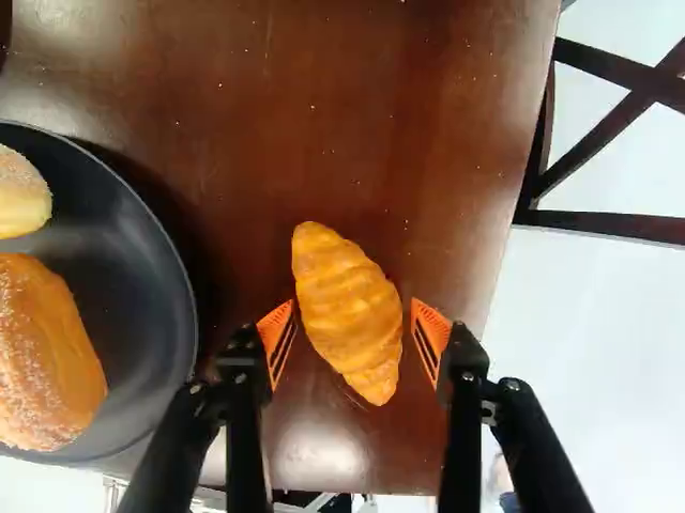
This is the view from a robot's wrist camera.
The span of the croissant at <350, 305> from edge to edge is 6 centimeters.
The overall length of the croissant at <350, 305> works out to 10 centimeters.
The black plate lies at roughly 18 centimeters from the camera.
